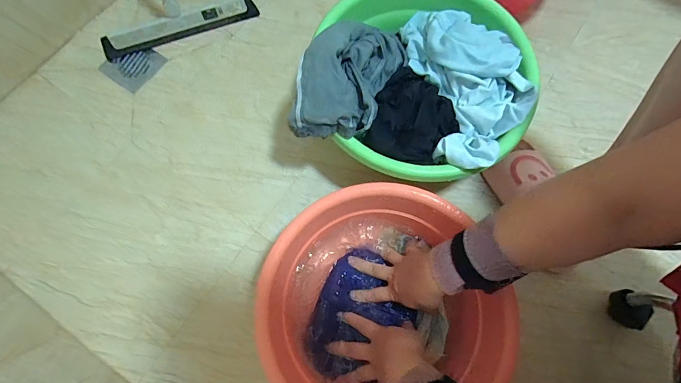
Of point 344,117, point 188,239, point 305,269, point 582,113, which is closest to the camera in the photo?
point 344,117

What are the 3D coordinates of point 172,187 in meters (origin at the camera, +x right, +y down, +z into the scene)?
(-0.305, -0.008, 0.619)

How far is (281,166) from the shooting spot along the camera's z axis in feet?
2.084

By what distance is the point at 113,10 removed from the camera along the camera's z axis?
70.5cm

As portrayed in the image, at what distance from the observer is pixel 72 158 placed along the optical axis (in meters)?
0.626

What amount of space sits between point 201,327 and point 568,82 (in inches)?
32.52

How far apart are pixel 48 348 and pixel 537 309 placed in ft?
2.454

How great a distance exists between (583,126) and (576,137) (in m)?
0.029

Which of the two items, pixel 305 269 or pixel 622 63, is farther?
pixel 622 63

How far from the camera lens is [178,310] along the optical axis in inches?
22.03

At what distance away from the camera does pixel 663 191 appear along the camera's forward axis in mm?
262

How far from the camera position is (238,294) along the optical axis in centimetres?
57.1

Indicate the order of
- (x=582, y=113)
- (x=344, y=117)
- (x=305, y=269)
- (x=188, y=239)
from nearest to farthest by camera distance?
1. (x=344, y=117)
2. (x=305, y=269)
3. (x=188, y=239)
4. (x=582, y=113)

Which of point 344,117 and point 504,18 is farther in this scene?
point 504,18

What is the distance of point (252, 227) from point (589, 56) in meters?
0.764

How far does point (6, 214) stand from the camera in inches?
23.39

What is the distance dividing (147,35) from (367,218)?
1.840ft

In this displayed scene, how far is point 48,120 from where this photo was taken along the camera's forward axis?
643mm

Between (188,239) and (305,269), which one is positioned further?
(188,239)

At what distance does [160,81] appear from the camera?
0.679m

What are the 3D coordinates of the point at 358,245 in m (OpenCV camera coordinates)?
(0.030, 0.089, 0.559)

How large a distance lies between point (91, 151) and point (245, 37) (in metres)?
0.366

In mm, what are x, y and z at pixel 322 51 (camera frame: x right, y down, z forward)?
(-24, -189, 460)
